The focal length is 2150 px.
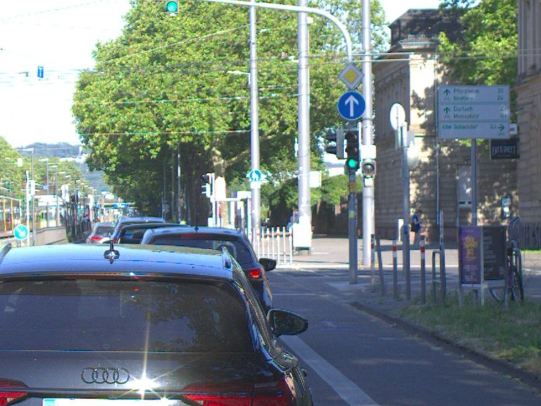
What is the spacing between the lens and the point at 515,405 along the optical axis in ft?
61.2

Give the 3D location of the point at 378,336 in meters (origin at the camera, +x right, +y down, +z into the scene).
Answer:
(1.41, 1.73, 28.16)

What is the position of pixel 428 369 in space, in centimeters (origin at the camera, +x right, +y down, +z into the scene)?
(164, 173, 2253)

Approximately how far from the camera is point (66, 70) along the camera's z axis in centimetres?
5836

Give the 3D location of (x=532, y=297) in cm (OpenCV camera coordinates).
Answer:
(392, 140, 3250)

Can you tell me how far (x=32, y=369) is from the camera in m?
8.73

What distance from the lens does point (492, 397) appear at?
19.3 metres

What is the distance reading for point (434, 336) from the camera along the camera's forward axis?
1101 inches

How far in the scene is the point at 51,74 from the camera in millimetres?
58080

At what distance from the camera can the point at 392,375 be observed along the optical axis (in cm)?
2163

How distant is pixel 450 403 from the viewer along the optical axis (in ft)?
61.2

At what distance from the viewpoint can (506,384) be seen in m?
20.8
